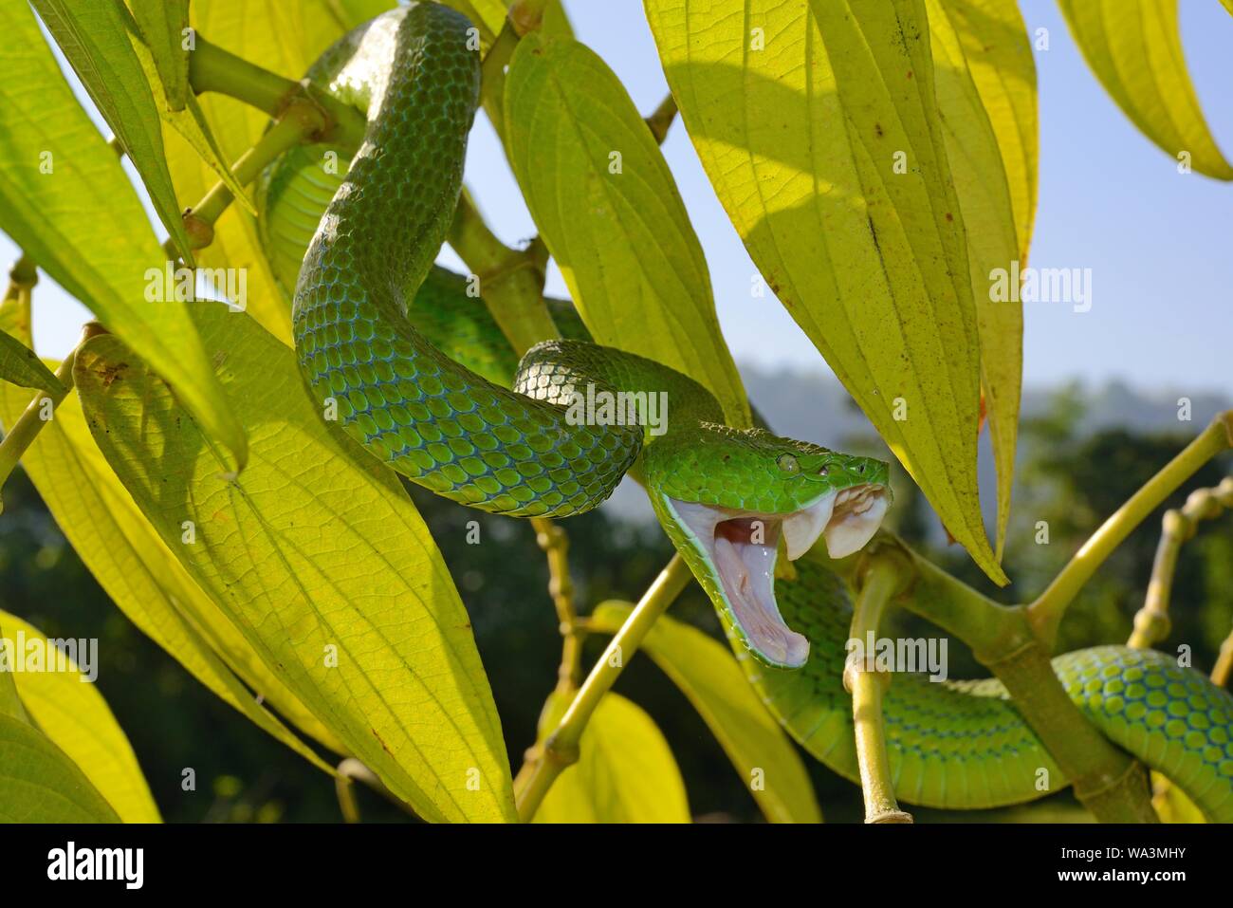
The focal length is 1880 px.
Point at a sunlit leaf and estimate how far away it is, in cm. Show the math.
Location: (311, 566)
Endpoints: (111, 337), (510, 818)
Apparent span = √((510 - 111)² + (818 - 337)²) = 625 px
Real span ≈ 9.5 cm
Depth = focal length · real span / apparent span = 1880 · 9.5 / 625 = 28.6 cm
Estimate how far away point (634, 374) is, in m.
0.36
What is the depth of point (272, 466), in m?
0.29
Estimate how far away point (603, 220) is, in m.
0.33
